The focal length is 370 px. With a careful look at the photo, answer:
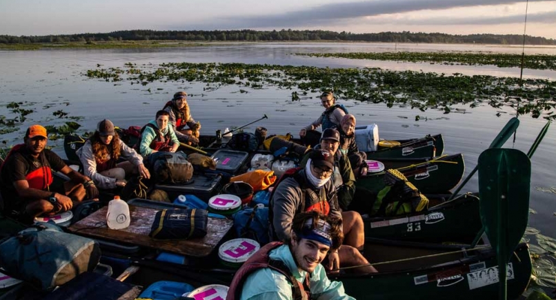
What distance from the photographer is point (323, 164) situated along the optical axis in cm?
390

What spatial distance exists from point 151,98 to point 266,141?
12.0 meters

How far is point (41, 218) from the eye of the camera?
4.88 meters

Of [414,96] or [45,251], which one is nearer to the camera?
[45,251]

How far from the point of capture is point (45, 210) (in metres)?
4.90

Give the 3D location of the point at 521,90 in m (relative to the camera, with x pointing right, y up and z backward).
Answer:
(13.15, 3.25, -20.10)

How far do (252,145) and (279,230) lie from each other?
4980 mm

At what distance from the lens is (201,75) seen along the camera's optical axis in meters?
28.1

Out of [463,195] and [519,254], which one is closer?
[519,254]

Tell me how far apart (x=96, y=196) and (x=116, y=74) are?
25.8m

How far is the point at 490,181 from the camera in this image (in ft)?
7.34

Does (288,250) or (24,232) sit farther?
(24,232)

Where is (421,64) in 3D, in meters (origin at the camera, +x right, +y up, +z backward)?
(16.27, 9.67, -41.97)

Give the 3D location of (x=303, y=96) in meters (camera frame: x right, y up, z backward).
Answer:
(1.40, 2.91, -20.05)

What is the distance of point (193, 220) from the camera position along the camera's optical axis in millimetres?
4306

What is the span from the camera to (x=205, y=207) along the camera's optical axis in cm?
568

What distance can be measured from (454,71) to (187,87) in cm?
2341

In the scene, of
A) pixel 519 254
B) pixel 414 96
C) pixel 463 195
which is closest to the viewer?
pixel 519 254

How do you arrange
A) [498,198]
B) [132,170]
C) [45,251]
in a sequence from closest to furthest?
[498,198]
[45,251]
[132,170]

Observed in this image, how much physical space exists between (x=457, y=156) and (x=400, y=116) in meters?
8.09

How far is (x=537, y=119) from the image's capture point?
1458 cm

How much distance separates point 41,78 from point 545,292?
97.8 feet

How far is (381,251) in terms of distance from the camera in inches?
191
